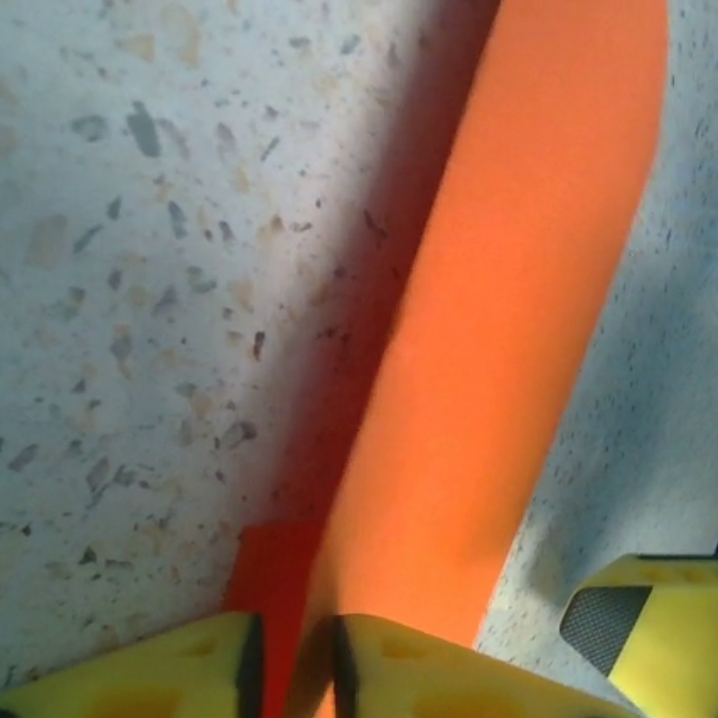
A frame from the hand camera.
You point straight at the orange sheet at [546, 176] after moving 4.8 cm to the right and 5.4 cm up.
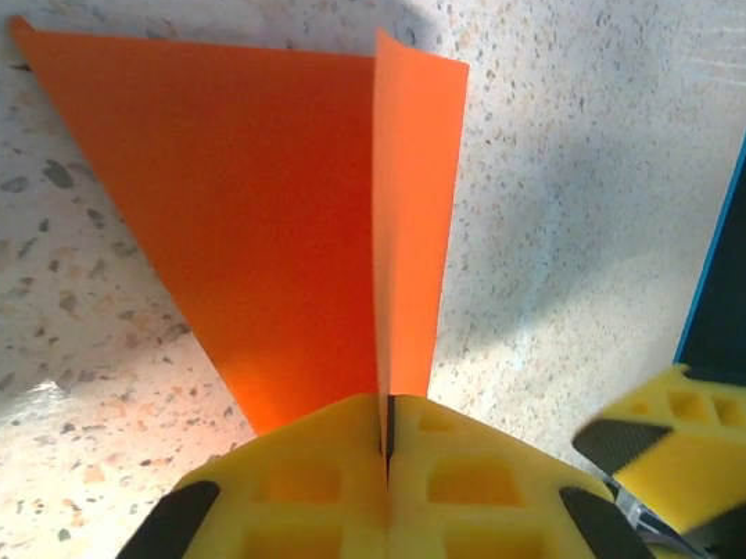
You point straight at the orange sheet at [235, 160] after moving 2.8 cm to the left and 4.0 cm up.
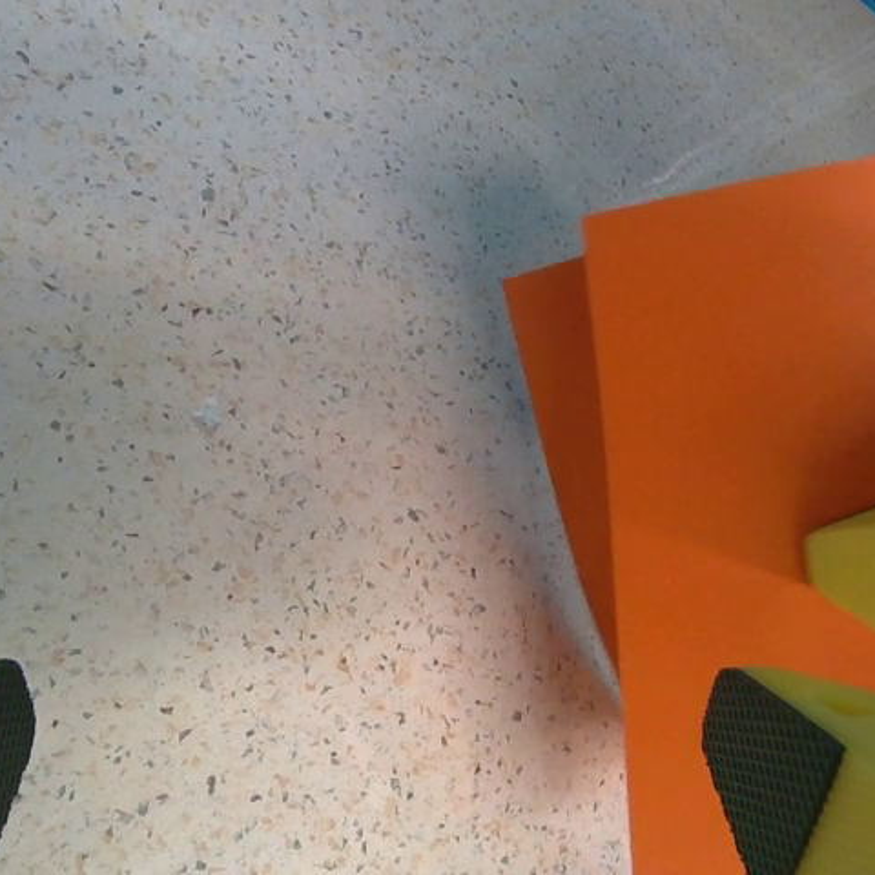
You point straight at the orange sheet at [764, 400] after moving 9.6 cm to the right and 0.3 cm up.
